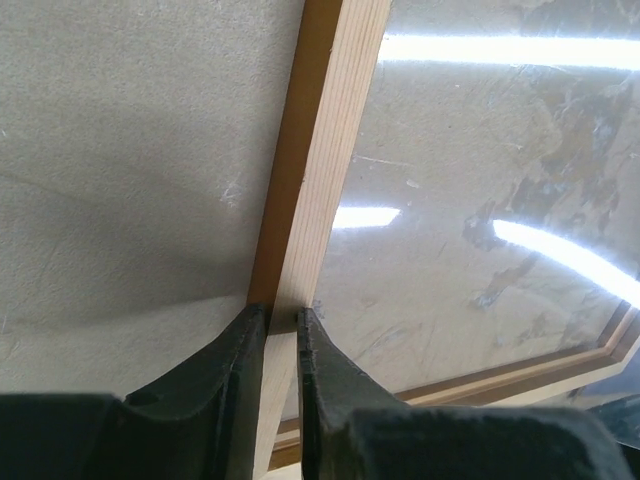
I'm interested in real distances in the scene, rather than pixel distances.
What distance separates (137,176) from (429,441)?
0.112m

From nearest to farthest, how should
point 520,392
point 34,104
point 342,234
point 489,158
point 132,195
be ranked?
point 34,104, point 132,195, point 342,234, point 489,158, point 520,392

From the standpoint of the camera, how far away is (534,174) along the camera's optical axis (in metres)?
0.207

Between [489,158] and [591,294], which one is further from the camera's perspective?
[591,294]

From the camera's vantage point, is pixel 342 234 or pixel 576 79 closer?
pixel 342 234

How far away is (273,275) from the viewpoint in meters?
0.142

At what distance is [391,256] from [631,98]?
0.148 m

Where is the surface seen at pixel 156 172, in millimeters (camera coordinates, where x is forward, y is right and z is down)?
(122, -47, -19)

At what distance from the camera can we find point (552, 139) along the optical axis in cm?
20.2

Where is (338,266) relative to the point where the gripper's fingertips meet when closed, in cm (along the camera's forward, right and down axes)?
(2.7, 2.1, -1.5)

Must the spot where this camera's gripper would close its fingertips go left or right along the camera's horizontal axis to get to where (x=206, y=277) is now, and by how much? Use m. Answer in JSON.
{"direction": "left", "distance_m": 0.026}

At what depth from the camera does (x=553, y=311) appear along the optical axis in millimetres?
288

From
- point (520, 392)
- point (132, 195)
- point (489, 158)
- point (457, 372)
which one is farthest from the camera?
point (520, 392)

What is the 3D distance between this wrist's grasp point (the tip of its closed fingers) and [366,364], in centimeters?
8.6

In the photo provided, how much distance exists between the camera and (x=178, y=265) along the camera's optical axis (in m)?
0.139

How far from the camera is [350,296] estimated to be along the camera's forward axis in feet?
0.612

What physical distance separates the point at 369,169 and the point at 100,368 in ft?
0.387

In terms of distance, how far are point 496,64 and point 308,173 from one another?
0.303 feet

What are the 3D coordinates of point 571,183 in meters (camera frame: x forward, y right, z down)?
(0.226, 0.130, -0.029)

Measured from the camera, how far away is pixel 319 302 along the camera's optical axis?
0.588 ft

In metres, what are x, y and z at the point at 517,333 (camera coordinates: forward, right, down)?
(0.278, 0.126, 0.060)

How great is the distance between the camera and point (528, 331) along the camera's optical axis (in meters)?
0.285

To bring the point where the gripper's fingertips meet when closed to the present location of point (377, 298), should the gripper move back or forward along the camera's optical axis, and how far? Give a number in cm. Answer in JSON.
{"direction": "forward", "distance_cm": 4.8}

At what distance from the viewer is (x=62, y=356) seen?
13.4 cm

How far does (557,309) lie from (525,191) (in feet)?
0.396

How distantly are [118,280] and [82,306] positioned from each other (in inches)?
0.53

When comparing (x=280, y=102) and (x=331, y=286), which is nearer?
(x=280, y=102)
